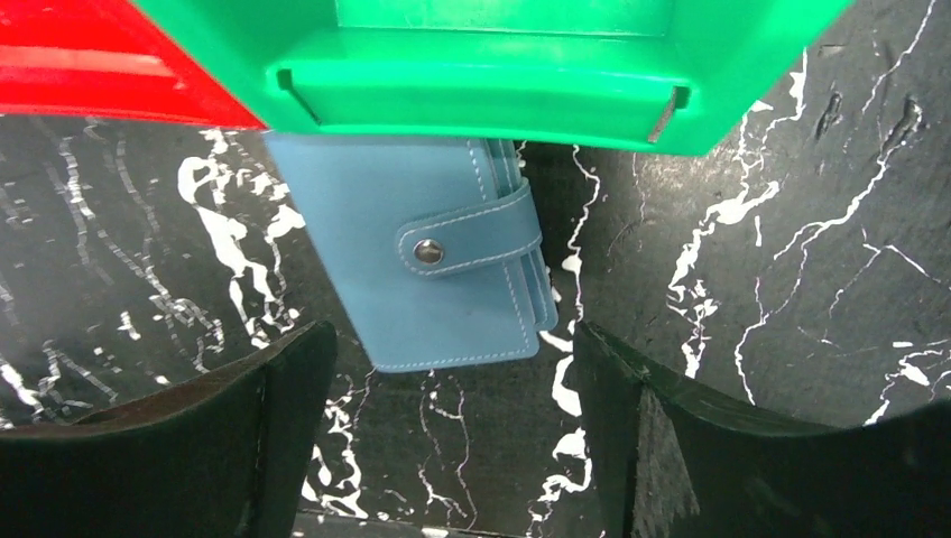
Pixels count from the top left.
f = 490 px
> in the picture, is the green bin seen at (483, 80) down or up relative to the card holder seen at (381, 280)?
up
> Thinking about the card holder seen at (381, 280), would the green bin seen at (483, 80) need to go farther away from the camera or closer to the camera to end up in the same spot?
farther
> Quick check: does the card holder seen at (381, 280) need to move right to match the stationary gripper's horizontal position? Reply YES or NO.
YES
